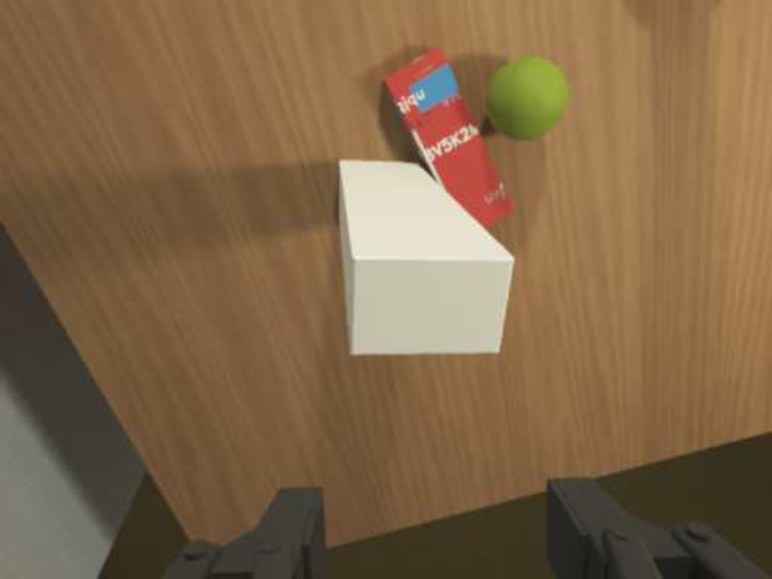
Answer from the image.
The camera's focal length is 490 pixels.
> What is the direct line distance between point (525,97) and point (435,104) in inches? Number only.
2.6
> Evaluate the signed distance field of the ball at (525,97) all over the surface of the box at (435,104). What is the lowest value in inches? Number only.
0.4
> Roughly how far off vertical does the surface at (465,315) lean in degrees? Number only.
90
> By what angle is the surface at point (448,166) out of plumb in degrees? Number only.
90
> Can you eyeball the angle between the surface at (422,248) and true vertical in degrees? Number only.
0
